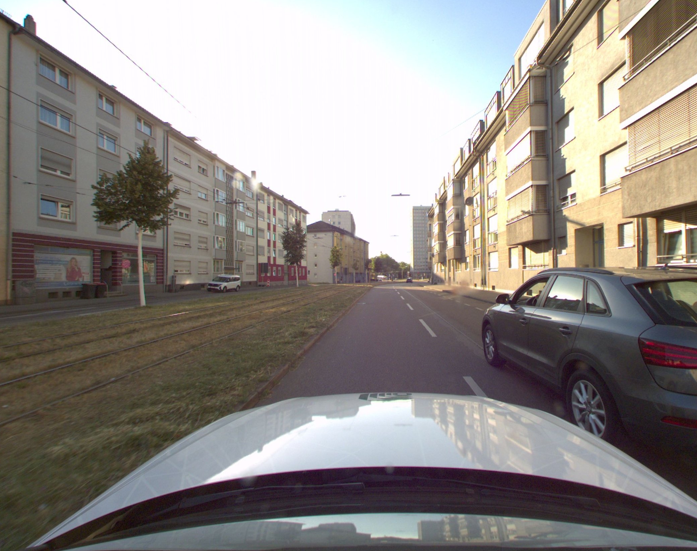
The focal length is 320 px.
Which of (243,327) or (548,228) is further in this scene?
(548,228)

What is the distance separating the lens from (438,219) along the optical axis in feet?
145

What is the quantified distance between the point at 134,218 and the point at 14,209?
11.0 m

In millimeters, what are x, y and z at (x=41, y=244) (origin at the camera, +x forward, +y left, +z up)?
(21728, 18462, 1873)

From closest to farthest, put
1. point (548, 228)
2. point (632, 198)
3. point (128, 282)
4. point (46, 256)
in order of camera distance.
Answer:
point (632, 198) → point (548, 228) → point (46, 256) → point (128, 282)

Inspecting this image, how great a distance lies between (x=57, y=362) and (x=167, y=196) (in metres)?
11.9

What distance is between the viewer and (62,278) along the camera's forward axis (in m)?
23.1

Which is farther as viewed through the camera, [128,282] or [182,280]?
[182,280]

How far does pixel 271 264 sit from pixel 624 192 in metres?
51.4

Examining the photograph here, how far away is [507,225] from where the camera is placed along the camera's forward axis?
68.0 feet

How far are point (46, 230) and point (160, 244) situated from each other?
9808 millimetres

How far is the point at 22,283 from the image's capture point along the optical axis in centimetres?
2035

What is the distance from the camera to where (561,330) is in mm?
2954

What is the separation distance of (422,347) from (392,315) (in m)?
5.34

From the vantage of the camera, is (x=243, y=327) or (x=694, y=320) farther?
(x=243, y=327)

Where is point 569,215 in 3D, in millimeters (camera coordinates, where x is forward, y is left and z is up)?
(13377, -9832, 2632)

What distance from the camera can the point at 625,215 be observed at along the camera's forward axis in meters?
8.94

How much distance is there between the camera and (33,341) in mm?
8402

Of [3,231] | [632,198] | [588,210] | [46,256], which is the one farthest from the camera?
[46,256]

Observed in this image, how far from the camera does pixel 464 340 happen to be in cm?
711

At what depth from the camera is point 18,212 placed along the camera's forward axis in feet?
67.1

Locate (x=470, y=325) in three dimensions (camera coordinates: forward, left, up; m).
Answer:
(9.11, -3.56, -1.44)

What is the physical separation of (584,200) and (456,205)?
72.7 ft
